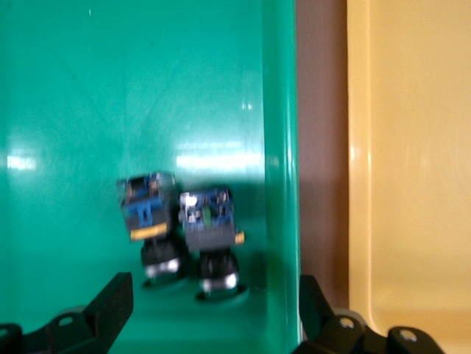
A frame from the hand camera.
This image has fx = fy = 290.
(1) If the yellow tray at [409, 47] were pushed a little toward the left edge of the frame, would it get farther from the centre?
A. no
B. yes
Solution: A
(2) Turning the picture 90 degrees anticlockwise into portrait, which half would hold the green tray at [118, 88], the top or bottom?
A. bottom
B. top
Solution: A
